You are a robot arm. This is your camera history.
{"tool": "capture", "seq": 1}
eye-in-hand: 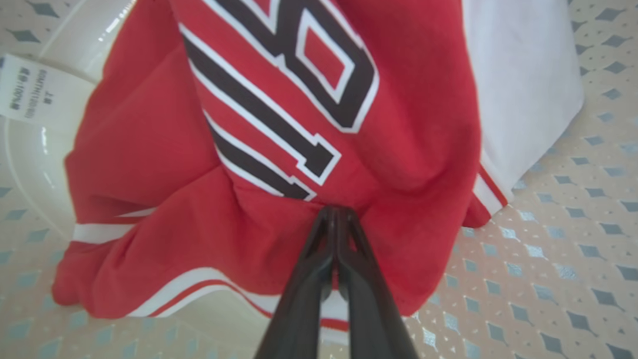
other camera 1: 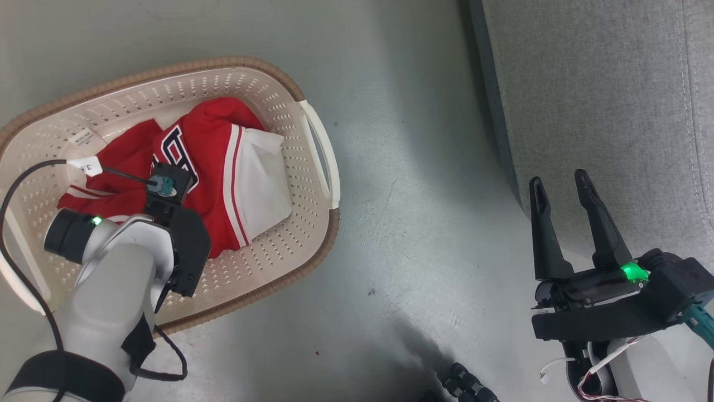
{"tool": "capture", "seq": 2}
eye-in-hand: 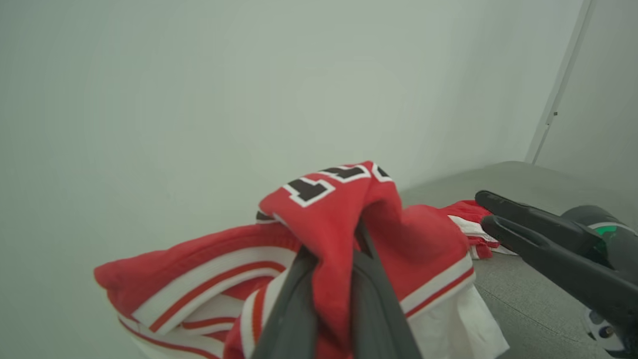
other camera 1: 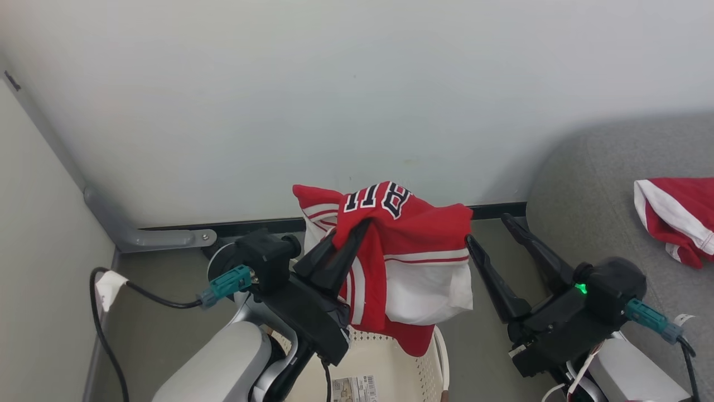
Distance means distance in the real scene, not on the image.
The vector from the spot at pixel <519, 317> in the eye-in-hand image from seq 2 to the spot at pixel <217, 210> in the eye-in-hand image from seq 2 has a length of 0.56 metres.
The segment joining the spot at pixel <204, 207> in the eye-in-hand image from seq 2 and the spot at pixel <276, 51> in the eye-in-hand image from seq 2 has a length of 0.30 metres.
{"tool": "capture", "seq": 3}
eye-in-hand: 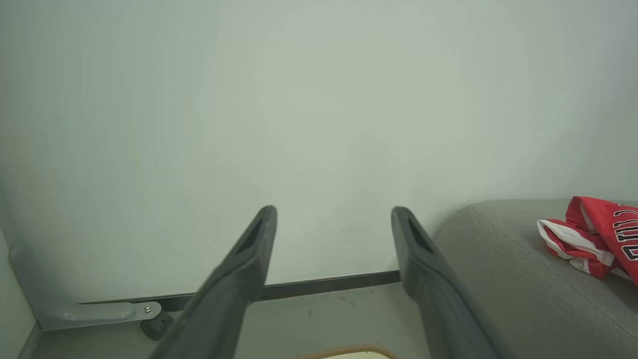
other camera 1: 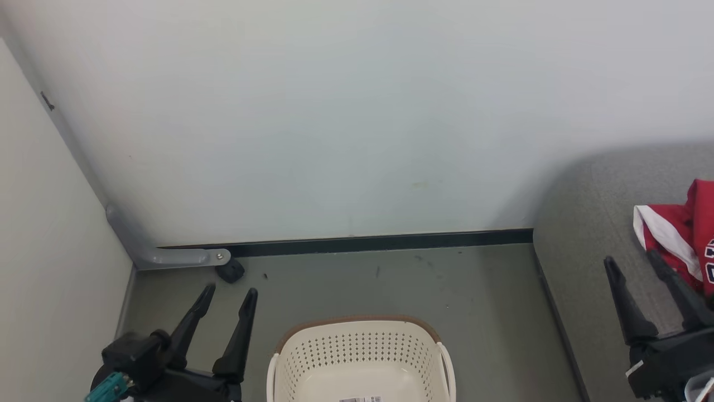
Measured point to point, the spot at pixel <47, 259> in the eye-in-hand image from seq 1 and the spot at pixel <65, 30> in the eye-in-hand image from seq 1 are 0.11 metres apart.
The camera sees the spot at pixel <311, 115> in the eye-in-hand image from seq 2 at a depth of 0.59 metres.
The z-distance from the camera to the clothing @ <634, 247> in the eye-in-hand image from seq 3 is 0.41 metres.
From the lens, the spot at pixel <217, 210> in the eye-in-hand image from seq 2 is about 0.53 metres away.
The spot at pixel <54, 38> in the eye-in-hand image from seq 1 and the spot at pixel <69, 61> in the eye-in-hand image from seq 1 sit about 0.01 metres from each other.
